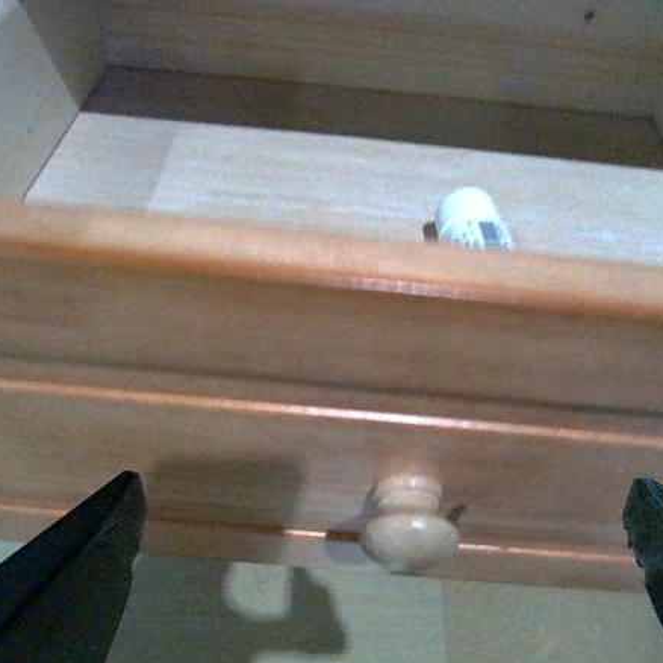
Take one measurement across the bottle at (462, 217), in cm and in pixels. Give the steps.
True size: about 2.9 cm
Edges: (435, 217), (501, 217)
Size in the image = 501 - 435 = 66 px
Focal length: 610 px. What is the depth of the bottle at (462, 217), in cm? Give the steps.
Distance = focal length * true size / size in the image = 610 * 2.9 / 66 = 26.8 cm
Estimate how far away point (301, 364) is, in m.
0.122
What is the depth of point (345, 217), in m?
0.286
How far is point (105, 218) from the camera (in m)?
0.104
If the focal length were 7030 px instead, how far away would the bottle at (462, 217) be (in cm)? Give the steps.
Distance = focal length * true size / size in the image = 7030 * 2.9 / 66 = 308.9 cm
